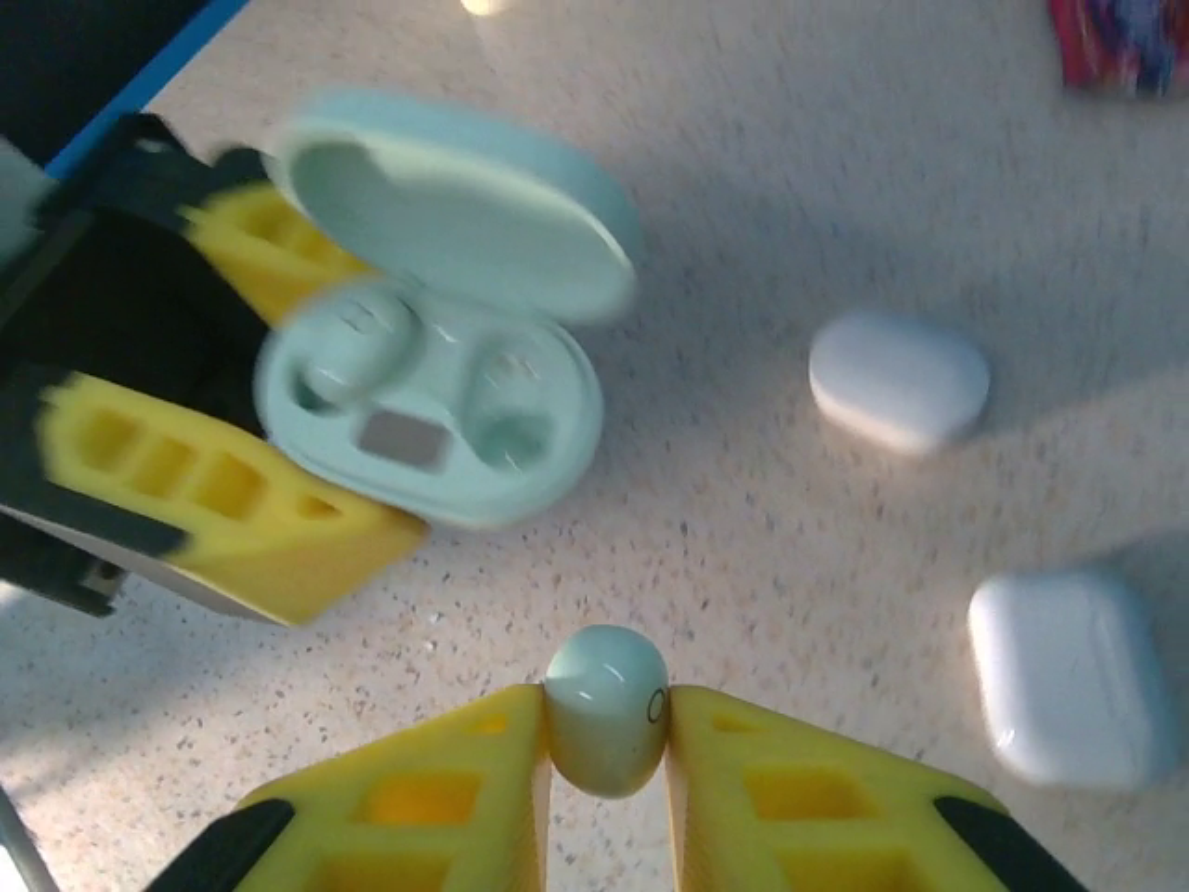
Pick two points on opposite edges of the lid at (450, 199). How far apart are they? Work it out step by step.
Physical size ≈ 5.6 cm
Edge pixels: (277, 139), (633, 264)
Size in pixels = sqrt((633 - 277)^2 + (264 - 139)^2) = 377 px
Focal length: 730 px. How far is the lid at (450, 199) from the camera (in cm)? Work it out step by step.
Distance from the camera = focal length * physical size / size in pixels = 730 * 5.6 / 377 = 10.8 cm
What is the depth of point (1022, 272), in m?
0.272
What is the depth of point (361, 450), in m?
0.120
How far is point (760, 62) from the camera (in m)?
0.360
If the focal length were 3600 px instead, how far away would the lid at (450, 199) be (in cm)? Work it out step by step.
Distance from the camera = focal length * physical size / size in pixels = 3600 * 5.6 / 377 = 53.5 cm
